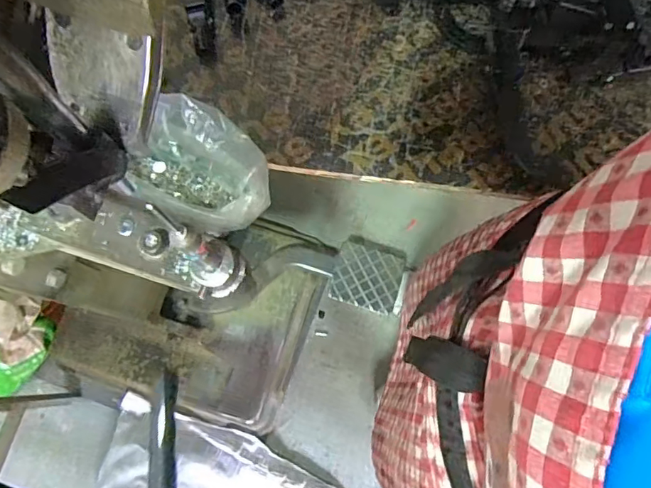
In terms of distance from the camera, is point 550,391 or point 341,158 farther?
point 341,158

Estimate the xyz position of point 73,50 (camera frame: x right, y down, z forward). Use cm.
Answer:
(-8.9, -6.8, 17.8)

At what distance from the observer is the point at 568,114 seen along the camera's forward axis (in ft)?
1.793

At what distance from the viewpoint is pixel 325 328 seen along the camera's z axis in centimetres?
122.1

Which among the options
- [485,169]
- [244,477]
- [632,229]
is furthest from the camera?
[244,477]

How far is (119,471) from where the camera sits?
1.052 m

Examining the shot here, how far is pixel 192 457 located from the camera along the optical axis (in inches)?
41.96

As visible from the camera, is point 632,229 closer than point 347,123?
Yes

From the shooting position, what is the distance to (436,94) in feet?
1.832

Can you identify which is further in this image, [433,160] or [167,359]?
[167,359]

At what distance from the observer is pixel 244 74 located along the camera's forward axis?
575 mm

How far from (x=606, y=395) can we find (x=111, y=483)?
3.720ft

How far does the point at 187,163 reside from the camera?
50.9 cm

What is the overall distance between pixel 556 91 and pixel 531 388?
1.507ft

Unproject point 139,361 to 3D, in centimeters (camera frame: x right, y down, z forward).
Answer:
(-40.7, 25.9, 110.5)

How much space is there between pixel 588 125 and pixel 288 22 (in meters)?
0.353

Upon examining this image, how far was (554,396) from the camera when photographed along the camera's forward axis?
17.4cm

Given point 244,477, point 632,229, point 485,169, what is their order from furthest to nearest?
point 244,477
point 485,169
point 632,229

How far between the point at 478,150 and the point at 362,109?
0.439 ft

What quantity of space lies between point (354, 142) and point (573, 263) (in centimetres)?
37.9

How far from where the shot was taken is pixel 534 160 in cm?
53.5

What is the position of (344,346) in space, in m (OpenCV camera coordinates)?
(0.045, 0.248, 1.216)

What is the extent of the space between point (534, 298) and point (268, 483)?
1.021m
